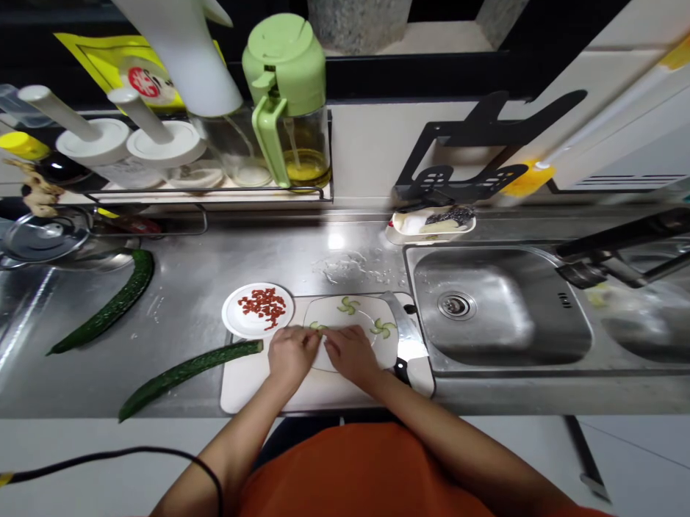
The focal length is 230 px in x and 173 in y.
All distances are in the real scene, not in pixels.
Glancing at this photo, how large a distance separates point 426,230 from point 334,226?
0.22 meters

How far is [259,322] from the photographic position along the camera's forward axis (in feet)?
1.55

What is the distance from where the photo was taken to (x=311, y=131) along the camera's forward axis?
251 mm

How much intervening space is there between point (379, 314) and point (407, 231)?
9.89 inches

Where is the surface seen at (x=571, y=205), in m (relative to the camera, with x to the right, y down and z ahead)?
(0.562, -0.179, 0.635)

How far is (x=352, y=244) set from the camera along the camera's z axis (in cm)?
57.9

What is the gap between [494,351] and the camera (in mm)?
675

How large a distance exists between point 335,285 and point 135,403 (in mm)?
456

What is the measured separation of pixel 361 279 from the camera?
1.771ft

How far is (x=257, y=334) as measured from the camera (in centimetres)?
46.1

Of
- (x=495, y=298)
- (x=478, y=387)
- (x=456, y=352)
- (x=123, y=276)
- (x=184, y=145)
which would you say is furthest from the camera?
(x=495, y=298)

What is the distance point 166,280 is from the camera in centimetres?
52.4

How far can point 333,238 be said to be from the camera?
590 millimetres

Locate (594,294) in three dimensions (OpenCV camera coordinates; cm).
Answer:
(69.9, 13.3, 73.6)

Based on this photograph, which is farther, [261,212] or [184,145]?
[261,212]

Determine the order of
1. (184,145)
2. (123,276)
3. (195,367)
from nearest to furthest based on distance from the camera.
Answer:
(184,145) → (195,367) → (123,276)

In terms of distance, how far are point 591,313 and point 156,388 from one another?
0.91 meters

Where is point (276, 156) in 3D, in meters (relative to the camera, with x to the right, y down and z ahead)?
(-0.063, -0.124, 0.203)

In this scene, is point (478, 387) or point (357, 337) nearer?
point (357, 337)

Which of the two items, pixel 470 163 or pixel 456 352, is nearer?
pixel 470 163

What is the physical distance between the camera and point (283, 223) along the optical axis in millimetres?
598

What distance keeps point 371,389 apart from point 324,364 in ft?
0.39

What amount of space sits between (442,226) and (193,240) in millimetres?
606
